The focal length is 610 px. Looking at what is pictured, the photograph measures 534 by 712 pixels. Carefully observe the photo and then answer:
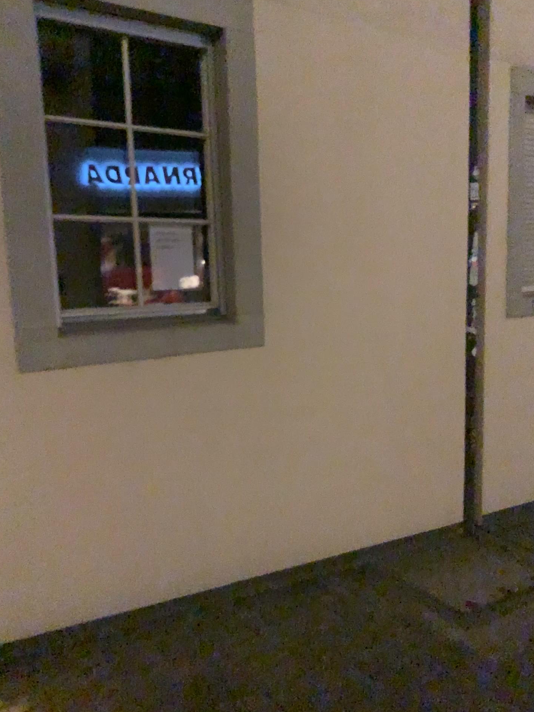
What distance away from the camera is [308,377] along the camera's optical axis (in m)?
3.05

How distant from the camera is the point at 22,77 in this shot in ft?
7.18

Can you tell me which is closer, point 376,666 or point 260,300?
point 376,666

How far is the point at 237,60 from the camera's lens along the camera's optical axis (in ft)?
8.64

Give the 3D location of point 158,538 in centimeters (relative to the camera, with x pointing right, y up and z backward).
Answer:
(-47, -80, -266)

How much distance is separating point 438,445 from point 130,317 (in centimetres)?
210

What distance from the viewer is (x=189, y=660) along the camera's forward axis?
238cm

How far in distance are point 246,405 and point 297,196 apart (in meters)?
1.03

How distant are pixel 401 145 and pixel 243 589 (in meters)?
2.45

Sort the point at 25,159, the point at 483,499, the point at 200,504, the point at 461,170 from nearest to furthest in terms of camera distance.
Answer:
the point at 25,159 < the point at 200,504 < the point at 461,170 < the point at 483,499

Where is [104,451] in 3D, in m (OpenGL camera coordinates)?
(-0.66, -0.39, -2.49)

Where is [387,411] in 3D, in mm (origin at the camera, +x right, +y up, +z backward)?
(677, -310, -3399)

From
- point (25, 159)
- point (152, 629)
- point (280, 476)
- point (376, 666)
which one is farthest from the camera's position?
point (280, 476)

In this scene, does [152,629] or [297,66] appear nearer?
[152,629]

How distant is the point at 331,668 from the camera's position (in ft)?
7.77

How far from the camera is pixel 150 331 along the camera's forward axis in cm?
256

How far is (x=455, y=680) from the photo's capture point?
234 centimetres

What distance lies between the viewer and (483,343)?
3.82 meters

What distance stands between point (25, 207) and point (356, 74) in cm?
180

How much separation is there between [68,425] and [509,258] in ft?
9.40

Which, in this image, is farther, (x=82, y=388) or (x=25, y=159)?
(x=82, y=388)

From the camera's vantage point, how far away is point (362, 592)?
301 centimetres

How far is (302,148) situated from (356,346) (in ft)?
3.42
